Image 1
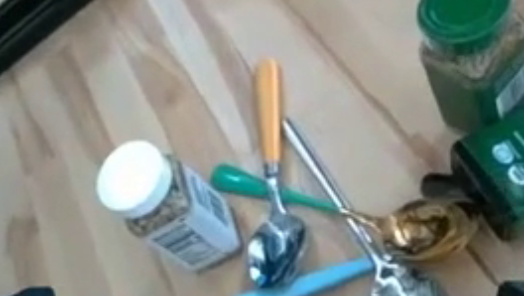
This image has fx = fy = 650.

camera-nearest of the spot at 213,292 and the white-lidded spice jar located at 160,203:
the white-lidded spice jar located at 160,203
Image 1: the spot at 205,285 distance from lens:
44 cm
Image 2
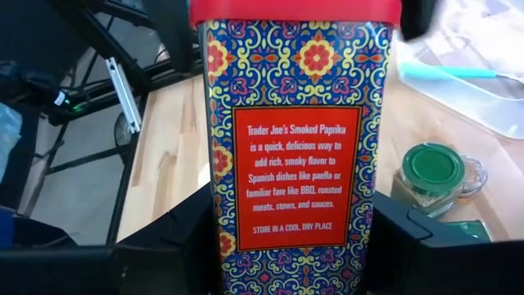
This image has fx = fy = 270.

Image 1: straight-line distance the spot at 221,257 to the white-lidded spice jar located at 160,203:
8 cm
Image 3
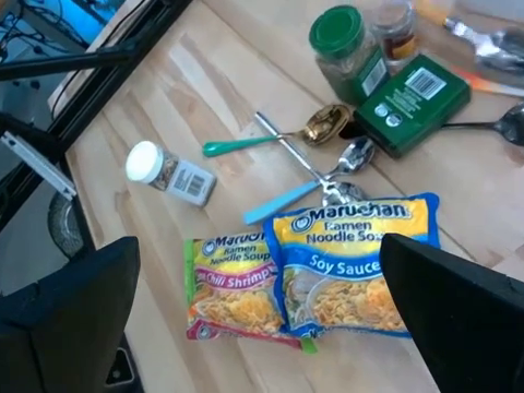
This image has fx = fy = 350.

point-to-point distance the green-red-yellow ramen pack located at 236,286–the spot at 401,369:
15 cm
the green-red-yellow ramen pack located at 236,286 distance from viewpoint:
33 cm
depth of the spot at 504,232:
29 cm
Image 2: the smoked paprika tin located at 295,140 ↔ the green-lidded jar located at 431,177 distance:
20 cm
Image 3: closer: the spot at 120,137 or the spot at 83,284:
the spot at 83,284
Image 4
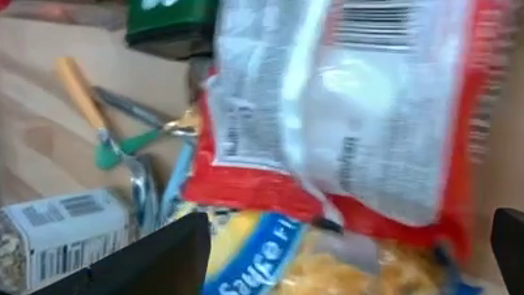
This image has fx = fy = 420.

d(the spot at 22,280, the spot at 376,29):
26 cm
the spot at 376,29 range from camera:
11 cm
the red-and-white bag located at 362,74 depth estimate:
11 cm
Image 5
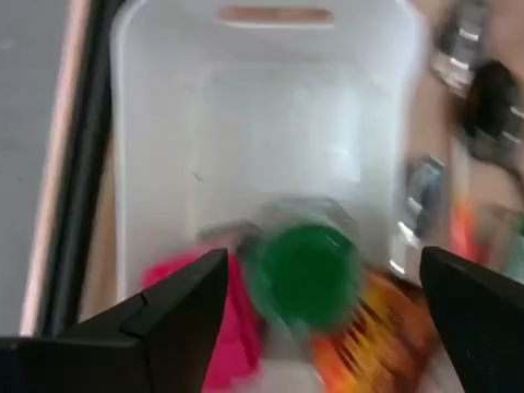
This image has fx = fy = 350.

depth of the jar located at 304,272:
14 cm
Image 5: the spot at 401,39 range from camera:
17 cm
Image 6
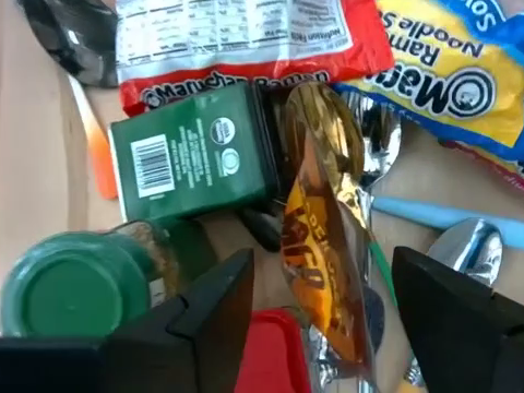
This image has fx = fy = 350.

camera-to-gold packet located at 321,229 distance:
15 cm
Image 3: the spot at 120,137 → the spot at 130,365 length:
35 cm
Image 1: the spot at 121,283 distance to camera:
47 cm
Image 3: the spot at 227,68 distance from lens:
49 cm
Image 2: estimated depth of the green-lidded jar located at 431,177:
21 cm
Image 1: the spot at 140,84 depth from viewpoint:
56 cm
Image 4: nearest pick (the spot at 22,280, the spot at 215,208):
the spot at 215,208
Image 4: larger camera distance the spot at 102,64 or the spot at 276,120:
the spot at 102,64
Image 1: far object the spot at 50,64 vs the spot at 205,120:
the spot at 50,64
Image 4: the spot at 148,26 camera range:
20 cm
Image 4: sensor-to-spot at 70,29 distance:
37 cm
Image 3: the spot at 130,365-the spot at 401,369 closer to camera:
the spot at 401,369
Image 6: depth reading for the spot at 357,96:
18 cm
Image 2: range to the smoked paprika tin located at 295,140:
6 cm
